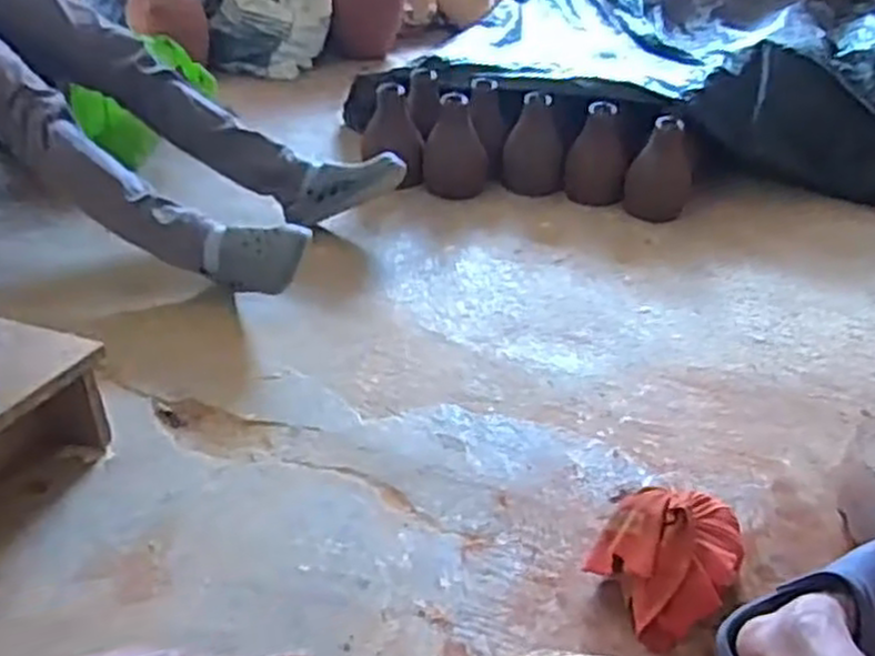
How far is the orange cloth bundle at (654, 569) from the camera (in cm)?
97.4
